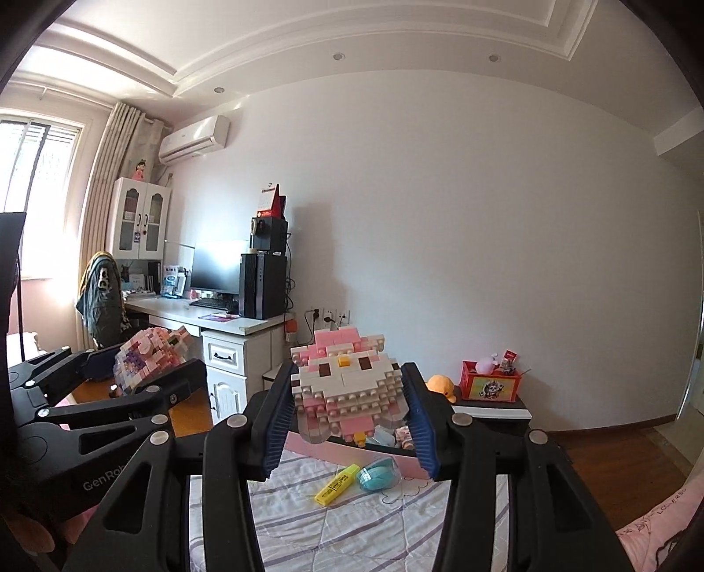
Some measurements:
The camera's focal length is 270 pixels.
3D distance between the spot at (294, 167) and the spot at (500, 372) (meters)	1.87
3D distance between the spot at (216, 372) and the spot at (495, 183) (meters)	1.98
3D distance between the spot at (534, 204) and the spot at (333, 247) (meters)	1.34
distance camera to the spot at (474, 126) (meters)	1.38
camera depth of the spot at (294, 167) (meters)	1.72
sensor-to-spot at (500, 372) distance (meters)	1.32
depth reading for the spot at (495, 183) (meters)	1.39
